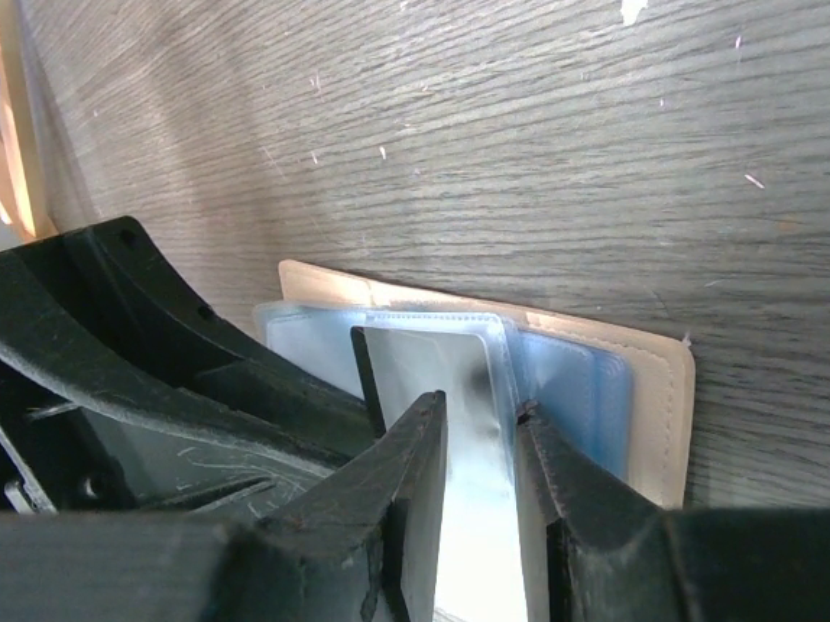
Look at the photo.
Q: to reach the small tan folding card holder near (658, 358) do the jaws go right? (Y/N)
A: Y
